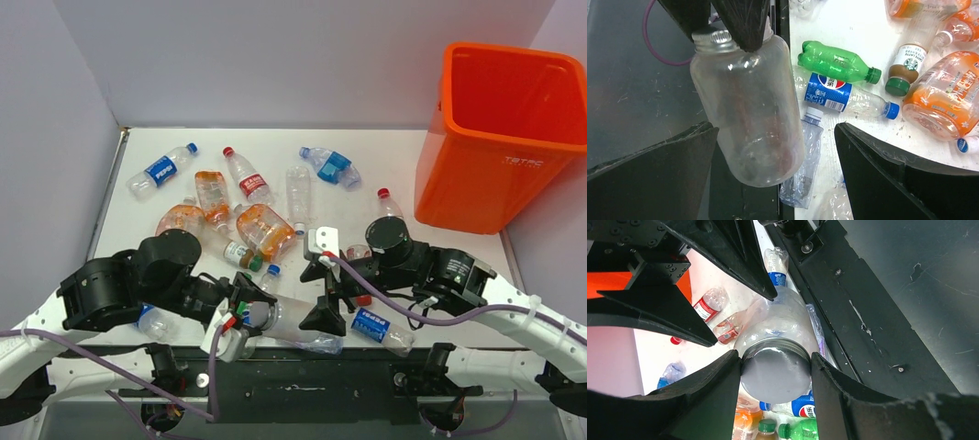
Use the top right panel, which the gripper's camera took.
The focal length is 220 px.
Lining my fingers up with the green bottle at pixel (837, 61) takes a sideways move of 0.11 metres to the right.
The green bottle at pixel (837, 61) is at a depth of 0.41 metres.
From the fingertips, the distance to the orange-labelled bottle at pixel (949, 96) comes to 0.35 metres.
